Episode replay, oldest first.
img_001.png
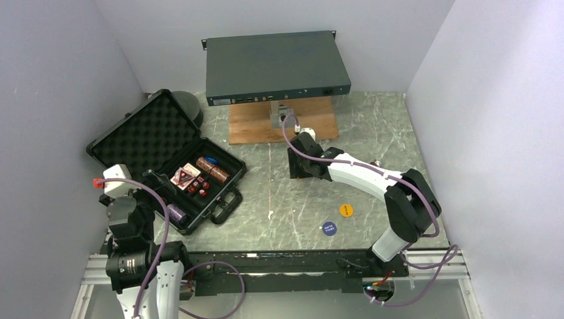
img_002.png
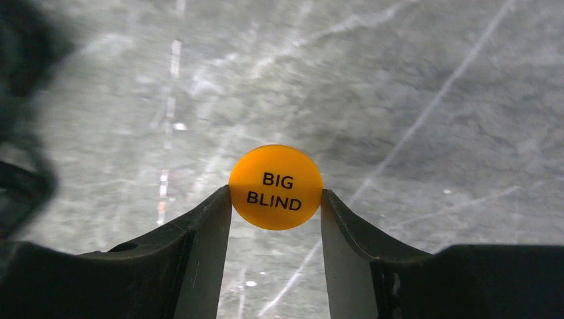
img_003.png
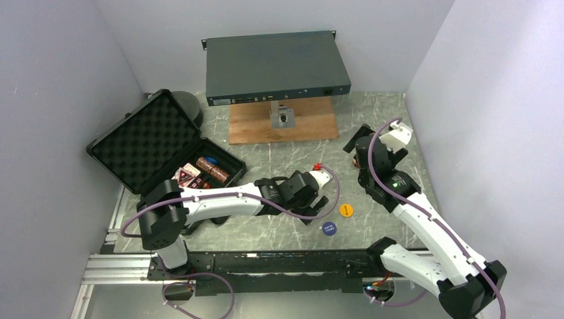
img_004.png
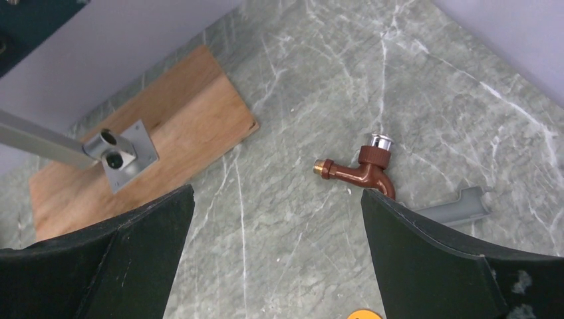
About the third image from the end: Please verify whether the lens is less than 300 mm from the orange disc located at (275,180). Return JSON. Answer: {"estimate": true}
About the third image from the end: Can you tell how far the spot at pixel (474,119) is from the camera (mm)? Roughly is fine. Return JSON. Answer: {"estimate_mm": 192}
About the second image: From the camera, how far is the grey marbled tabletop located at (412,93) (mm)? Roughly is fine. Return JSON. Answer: {"estimate_mm": 193}
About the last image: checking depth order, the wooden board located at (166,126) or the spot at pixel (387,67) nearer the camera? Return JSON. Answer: {"estimate": "spot at pixel (387,67)"}
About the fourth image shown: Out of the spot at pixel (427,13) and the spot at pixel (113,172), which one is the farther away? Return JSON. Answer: {"estimate": "spot at pixel (113,172)"}
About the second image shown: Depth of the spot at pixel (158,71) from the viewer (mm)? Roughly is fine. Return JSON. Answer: {"estimate_mm": 211}
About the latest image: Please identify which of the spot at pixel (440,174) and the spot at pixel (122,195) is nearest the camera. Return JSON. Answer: {"estimate": "spot at pixel (440,174)"}
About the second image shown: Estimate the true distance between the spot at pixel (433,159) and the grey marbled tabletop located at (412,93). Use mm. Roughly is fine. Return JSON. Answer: {"estimate_mm": 48}
